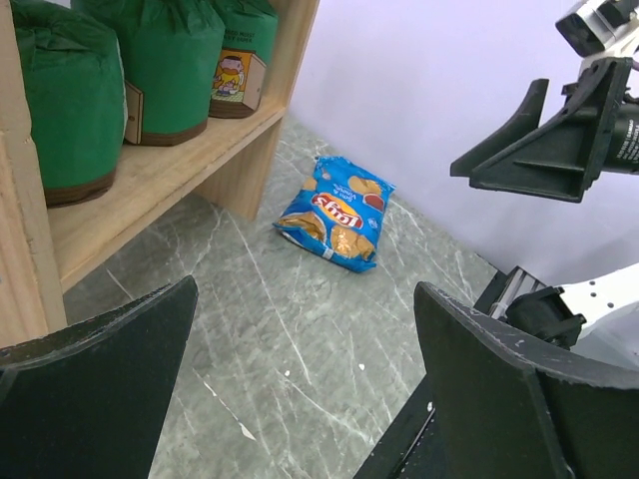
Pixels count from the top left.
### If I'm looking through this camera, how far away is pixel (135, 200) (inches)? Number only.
12.5

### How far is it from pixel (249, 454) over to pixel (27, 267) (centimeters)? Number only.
29.8

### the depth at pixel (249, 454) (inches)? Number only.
16.1

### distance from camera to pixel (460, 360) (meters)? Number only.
0.099

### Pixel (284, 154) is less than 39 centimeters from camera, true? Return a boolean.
false

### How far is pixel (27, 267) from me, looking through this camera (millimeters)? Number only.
219

